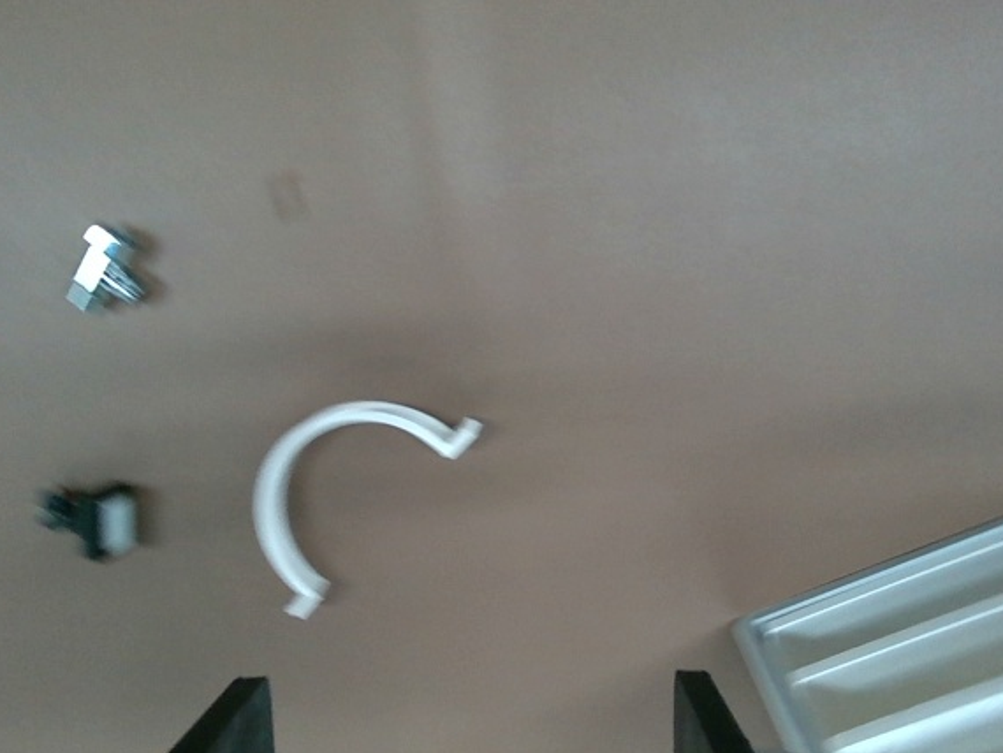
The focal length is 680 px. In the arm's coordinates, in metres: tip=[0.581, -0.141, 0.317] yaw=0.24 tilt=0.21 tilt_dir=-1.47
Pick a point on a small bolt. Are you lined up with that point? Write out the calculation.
Small bolt: pixel (106, 268)
Spot straight below the gripper: (516, 384)
Gap right in the image ≈ -0.268 m
Gap up in the image ≈ 0.085 m
Image right, in the arm's axes = (cos(yaw), sin(yaw)) = (cos(0.24), sin(0.24)) = (0.971, 0.238)
Image up, in the arm's axes = (-sin(yaw), cos(yaw)) = (-0.238, 0.971)
Move = gap right × image right + gap up × image up = -0.268 × (0.971, 0.238) + 0.085 × (-0.238, 0.971) = (-0.280, 0.019) m
New position = tip + move = (0.581, -0.141) + (-0.280, 0.019) = (0.301, -0.122) m
Distance to move = √((-0.280)² + 0.019²) = 0.281 m
Lined up (within 0.02 m)? 0.281 ≥ 0.02, so no
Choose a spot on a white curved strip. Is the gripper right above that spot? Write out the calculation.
White curved strip: pixel (271, 502)
Spot straight below the gripper: (516, 384)
Gap right in the image ≈ -0.177 m
Gap up in the image ≈ -0.080 m
Image right, in the arm's axes = (cos(yaw), sin(yaw)) = (cos(0.24), sin(0.24)) = (0.971, 0.238)
Image up, in the arm's axes = (-sin(yaw), cos(yaw)) = (-0.238, 0.971)
Move = gap right × image right + gap up × image up = -0.177 × (0.971, 0.238) + (-0.080) × (-0.238, 0.971) = (-0.153, -0.120) m
New position = tip + move = (0.581, -0.141) + (-0.153, -0.120) = (0.428, -0.261) m
Distance to move = √((-0.153)² + (-0.120)²) = 0.194 m
Lined up (within 0.02 m)? 0.194 ≥ 0.02, so no
